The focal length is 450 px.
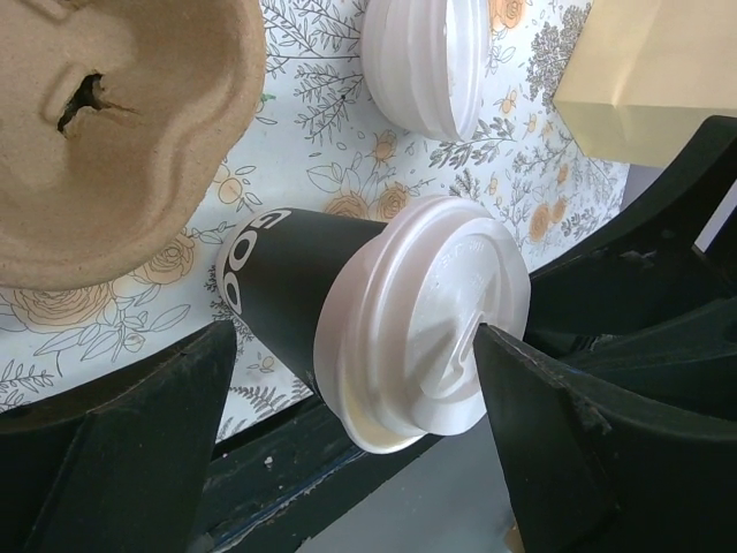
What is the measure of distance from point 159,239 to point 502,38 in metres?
0.30

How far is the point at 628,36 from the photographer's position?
36.7 centimetres

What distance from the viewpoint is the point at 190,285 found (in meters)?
0.21

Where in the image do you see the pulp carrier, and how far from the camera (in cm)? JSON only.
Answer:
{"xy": [126, 103], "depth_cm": 12.9}

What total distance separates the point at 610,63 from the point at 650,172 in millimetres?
292

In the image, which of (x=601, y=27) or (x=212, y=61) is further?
(x=601, y=27)

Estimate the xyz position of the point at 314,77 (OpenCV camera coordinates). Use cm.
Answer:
(-2.3, -10.2, 22.7)

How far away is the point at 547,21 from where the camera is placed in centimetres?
35.3

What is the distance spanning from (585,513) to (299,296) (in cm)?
10.9

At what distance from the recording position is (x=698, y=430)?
6.3 cm

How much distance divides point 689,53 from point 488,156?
16.3cm

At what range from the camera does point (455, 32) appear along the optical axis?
22.8cm

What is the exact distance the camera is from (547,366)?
0.10 metres

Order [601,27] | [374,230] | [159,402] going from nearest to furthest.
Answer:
[159,402] < [374,230] < [601,27]

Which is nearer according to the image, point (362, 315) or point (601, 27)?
point (362, 315)

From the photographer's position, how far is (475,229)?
15.3 cm

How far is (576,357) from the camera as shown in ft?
0.52

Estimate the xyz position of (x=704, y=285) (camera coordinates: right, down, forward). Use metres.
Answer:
(0.138, 0.002, 0.179)

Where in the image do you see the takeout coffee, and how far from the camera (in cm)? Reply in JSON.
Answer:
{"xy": [344, 310], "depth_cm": 13.9}
